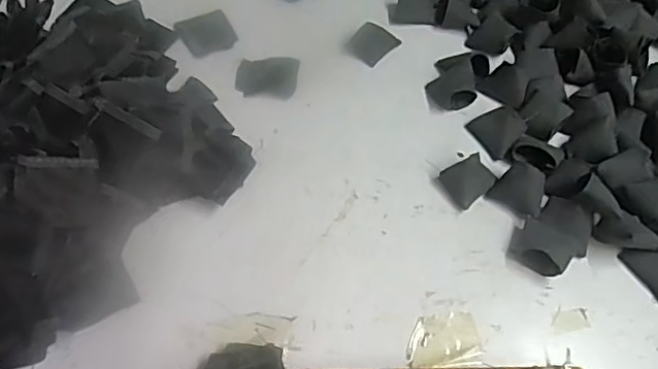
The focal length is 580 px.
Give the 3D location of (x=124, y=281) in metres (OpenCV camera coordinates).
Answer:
(-0.144, 0.069, 0.409)

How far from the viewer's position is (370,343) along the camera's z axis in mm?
405

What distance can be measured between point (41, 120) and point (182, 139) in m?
0.100

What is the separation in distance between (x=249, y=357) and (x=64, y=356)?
12.6 centimetres

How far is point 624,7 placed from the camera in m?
0.556

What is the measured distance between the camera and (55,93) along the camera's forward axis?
42.2cm

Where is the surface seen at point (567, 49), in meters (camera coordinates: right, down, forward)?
(0.223, -0.125, 0.541)

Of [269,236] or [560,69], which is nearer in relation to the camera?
[269,236]

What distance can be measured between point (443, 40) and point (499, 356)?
317 millimetres

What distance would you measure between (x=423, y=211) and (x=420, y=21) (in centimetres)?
22.6

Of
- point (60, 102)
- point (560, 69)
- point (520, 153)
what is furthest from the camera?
point (560, 69)

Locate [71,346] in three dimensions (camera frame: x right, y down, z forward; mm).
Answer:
(-174, 110, 392)

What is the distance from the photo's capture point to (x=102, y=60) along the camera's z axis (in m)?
0.490

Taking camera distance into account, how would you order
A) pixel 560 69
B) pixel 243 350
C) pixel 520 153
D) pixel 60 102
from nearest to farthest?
pixel 243 350 → pixel 60 102 → pixel 520 153 → pixel 560 69

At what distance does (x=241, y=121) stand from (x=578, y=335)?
0.316m

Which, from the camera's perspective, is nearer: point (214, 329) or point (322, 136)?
point (214, 329)

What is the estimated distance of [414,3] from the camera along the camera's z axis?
23.20 inches

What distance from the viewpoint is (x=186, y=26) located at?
0.566m

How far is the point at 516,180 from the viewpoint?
0.466m

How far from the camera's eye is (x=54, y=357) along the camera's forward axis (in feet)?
1.271

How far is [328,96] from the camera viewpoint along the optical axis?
53.1cm

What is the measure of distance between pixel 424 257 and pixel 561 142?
17.5 cm

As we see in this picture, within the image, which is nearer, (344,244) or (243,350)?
(243,350)
